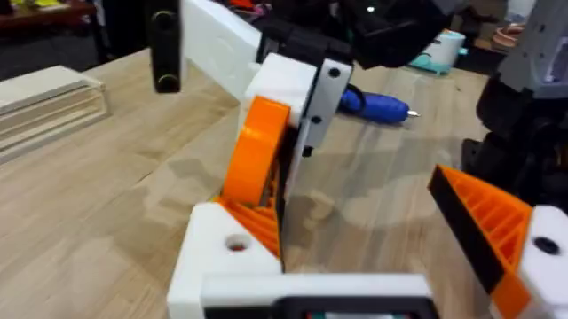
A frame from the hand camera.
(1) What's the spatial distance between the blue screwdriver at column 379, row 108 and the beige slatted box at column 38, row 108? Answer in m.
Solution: 0.511 m
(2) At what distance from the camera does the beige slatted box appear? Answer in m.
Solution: 0.439 m
